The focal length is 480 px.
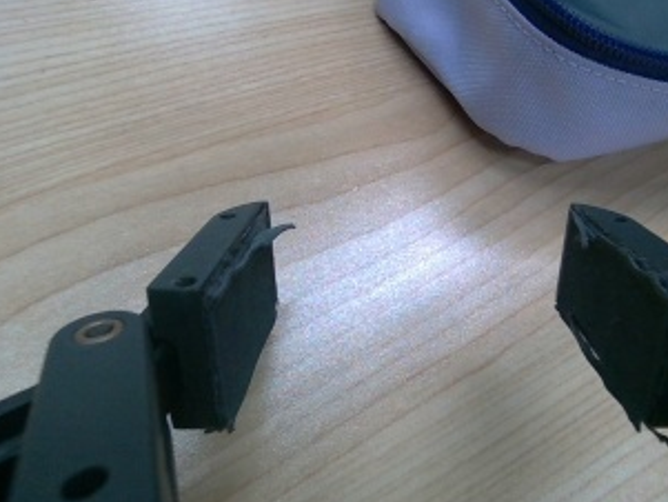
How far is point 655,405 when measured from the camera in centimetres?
6.0

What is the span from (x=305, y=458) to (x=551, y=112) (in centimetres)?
10.6

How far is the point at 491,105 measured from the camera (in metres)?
0.133

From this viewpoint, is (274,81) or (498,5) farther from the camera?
(274,81)

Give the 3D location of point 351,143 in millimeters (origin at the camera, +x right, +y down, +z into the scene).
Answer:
(6, -32, 143)

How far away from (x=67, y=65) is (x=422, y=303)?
0.119 meters

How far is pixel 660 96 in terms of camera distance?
115mm

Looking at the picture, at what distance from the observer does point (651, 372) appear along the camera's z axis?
0.060 metres

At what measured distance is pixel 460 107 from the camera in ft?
0.507

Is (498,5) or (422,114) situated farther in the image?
(422,114)

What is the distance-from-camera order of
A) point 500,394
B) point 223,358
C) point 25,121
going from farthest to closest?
point 25,121 > point 500,394 > point 223,358

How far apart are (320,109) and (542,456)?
4.39 inches

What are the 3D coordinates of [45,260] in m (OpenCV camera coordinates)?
(-0.065, 0.002, 0.117)

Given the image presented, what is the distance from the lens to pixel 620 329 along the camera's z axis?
67 mm

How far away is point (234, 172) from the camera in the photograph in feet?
0.438

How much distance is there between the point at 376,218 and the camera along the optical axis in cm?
13.2

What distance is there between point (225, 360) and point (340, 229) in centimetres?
6.7

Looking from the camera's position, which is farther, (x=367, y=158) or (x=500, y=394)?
(x=367, y=158)

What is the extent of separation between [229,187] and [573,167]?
0.107 m

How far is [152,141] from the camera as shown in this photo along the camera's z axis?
135 millimetres

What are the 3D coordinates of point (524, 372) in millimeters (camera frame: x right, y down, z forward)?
(48, 30, 116)

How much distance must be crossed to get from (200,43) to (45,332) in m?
0.094

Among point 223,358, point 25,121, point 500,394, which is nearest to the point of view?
point 223,358
